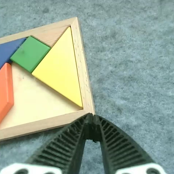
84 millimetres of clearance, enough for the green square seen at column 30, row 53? yes
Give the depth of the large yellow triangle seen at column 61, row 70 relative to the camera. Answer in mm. About 167 millimetres from the camera.
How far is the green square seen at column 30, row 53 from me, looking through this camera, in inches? Close to 7.1 inches.
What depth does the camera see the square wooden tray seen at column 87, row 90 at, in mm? Roughly 157 millimetres.
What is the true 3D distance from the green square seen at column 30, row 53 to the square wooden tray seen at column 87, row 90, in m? Looks like 0.079 metres.
